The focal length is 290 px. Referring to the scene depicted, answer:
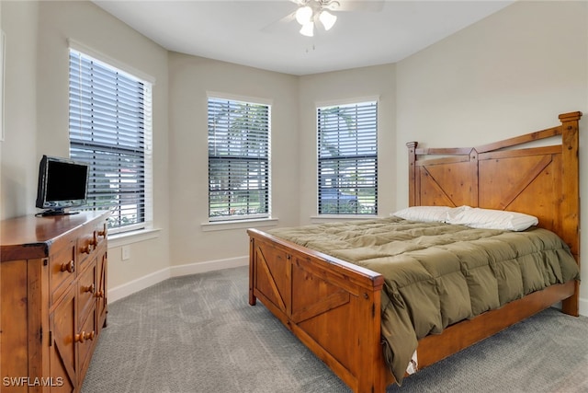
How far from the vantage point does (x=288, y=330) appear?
7.40 feet

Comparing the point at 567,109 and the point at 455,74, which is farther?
the point at 455,74

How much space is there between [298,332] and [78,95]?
8.95ft

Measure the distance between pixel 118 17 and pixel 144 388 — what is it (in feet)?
10.6

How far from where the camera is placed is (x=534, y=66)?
269cm

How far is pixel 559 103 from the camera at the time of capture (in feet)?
8.34

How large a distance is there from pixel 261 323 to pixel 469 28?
3.73 metres

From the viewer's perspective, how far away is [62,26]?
2.39 metres

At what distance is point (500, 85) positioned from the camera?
295 cm

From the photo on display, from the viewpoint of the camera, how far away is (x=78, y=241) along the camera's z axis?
4.59 ft

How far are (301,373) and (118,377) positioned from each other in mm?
1082

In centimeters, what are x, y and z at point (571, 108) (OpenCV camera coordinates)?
(238, -76, 248)

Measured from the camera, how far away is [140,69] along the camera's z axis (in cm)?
315

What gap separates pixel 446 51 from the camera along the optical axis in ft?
11.3

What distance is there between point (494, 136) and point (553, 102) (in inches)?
21.3

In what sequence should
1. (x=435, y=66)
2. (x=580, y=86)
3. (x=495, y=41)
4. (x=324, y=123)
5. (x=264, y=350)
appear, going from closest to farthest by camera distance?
(x=264, y=350) < (x=580, y=86) < (x=495, y=41) < (x=435, y=66) < (x=324, y=123)

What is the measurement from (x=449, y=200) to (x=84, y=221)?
3523 mm

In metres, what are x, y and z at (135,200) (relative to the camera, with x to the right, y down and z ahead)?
(-1.76, 0.04, 3.21)

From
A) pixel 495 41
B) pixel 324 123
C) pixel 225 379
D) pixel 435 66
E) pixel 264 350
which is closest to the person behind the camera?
pixel 225 379

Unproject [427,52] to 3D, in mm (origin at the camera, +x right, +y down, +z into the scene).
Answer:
(1697, -1819, 3656)

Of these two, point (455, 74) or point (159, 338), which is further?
point (455, 74)

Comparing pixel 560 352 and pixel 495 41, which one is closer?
pixel 560 352

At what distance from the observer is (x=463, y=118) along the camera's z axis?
3311 millimetres
